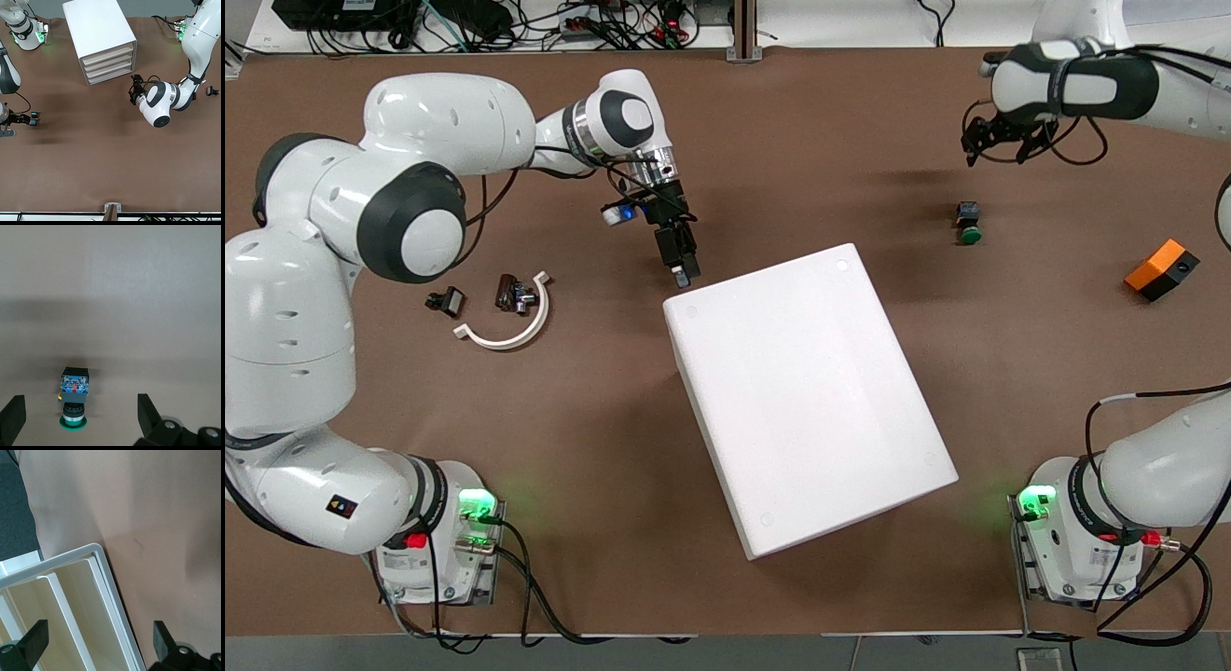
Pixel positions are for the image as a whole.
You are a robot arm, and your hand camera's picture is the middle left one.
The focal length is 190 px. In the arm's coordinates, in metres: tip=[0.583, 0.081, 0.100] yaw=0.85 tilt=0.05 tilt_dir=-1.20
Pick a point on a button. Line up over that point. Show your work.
Button: pixel (73, 398)
Where the gripper would land: (87, 359)
Gap right in the picture ≈ -0.016 m
Gap up in the picture ≈ -0.041 m
Picture right, in the arm's axes = (cos(yaw), sin(yaw)) = (cos(0.85), sin(0.85)) = (0.660, 0.751)
Picture up, in the arm's axes = (-sin(yaw), cos(yaw)) = (-0.751, 0.660)
Move = gap right × picture right + gap up × picture up = -0.016 × (0.660, 0.751) + (-0.041) × (-0.751, 0.660) = (0.020, -0.039) m
Target = tip + move = (0.583, 0.081) + (0.020, -0.039) = (0.603, 0.042) m
Distance to move = √(0.020² + (-0.039)²) = 0.044 m
Lined up to begin with (within 0.02 m)? 0.044 ≥ 0.02, so no
